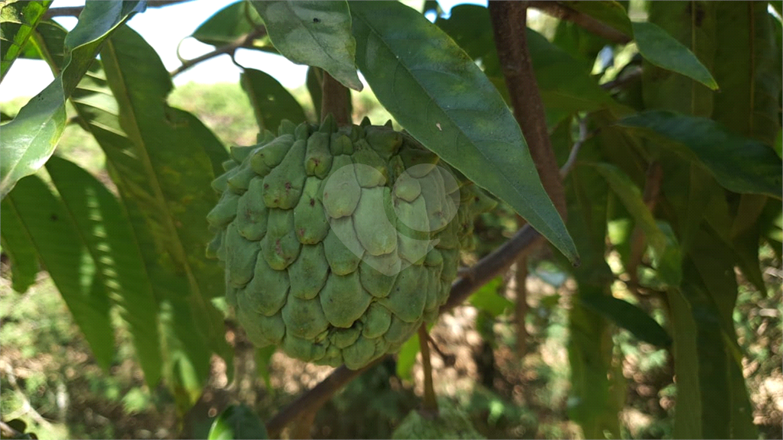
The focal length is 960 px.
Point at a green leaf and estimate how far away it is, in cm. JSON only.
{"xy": [160, 203], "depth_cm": 34.9}
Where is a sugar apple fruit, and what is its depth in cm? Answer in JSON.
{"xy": [338, 240], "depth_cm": 26.9}
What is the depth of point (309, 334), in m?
0.28
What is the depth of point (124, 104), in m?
0.33
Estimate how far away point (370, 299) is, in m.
0.27
